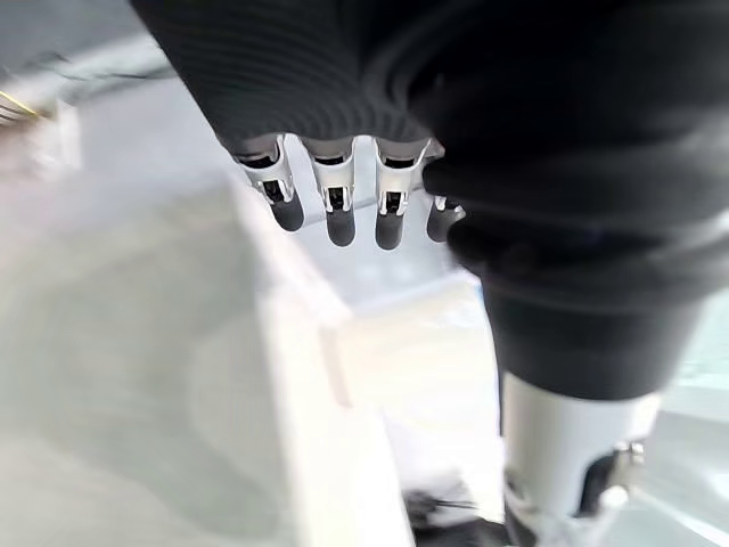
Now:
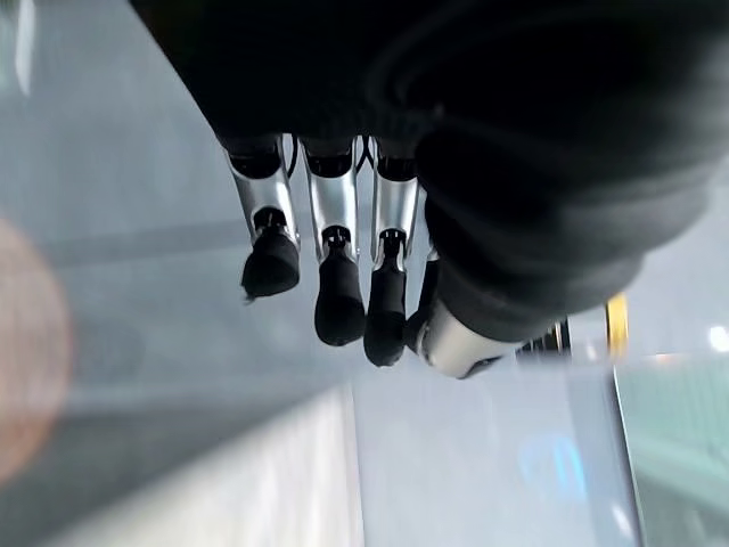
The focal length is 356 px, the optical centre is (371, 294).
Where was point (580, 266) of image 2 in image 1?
on the gripper
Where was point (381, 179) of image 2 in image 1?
on the gripper
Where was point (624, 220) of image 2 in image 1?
on the gripper
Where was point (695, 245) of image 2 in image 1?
hidden
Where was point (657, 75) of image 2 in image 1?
on the gripper
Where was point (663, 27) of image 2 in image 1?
on the gripper
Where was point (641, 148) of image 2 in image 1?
on the gripper
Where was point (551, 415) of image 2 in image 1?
hidden
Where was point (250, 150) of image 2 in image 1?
on the gripper
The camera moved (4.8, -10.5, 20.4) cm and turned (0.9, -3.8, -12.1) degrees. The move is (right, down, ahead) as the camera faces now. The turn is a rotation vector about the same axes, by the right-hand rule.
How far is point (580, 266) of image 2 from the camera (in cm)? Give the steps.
Match in image 1: it moves with the camera, so can't triangulate
Depth ~ 5.8 cm
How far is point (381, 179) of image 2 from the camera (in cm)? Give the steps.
Match in image 1: it moves with the camera, so can't triangulate
Depth ~ 12.6 cm
